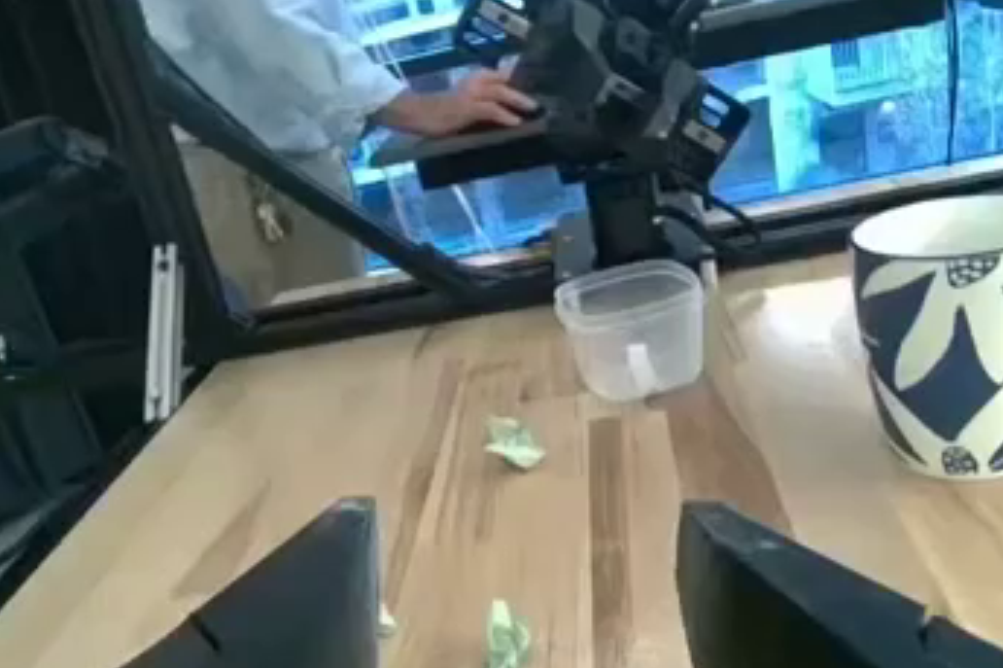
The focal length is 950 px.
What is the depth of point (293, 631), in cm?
7.4
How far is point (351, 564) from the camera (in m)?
0.089
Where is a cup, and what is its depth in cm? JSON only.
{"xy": [963, 278], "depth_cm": 37.0}
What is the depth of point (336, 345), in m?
0.758
